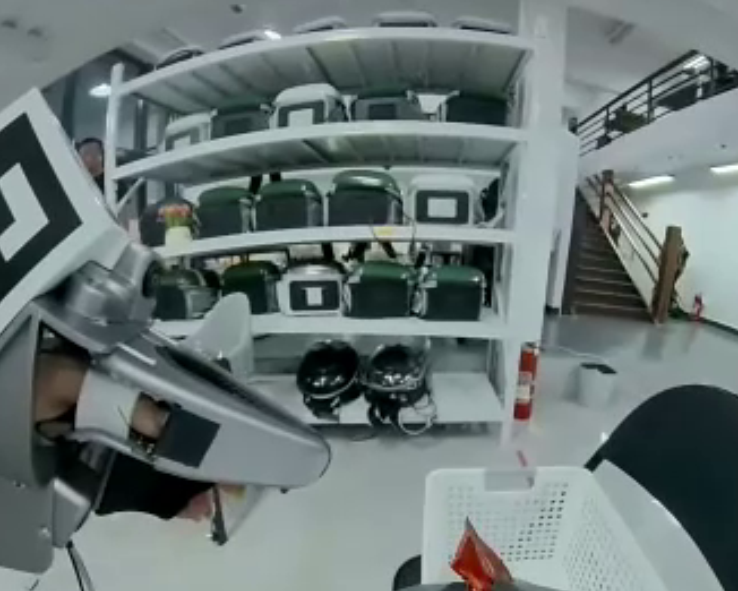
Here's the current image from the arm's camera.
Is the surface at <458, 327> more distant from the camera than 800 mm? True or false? true
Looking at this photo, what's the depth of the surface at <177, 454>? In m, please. Somewhere near 0.12 m.
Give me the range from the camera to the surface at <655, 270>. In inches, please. About 148 in.
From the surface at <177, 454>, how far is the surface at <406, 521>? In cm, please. Close to 121 cm.
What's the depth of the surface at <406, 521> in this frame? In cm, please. About 106 cm.
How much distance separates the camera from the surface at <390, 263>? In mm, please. 1615 mm.
